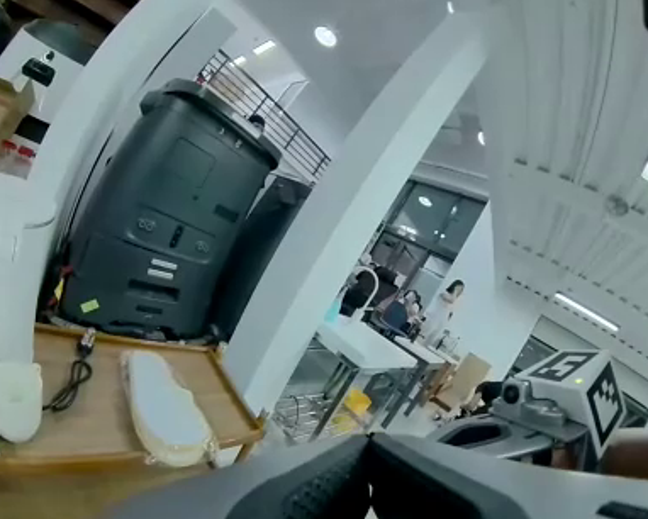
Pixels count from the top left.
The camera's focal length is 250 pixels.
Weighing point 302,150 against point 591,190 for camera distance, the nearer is point 591,190.
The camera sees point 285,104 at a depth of 18 feet.
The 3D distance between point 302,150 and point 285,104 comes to 4 feet.
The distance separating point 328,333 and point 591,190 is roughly 9 feet.
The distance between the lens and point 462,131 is 14 feet.
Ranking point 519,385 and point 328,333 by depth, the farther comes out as point 328,333.
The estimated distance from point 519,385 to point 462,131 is 18 feet.
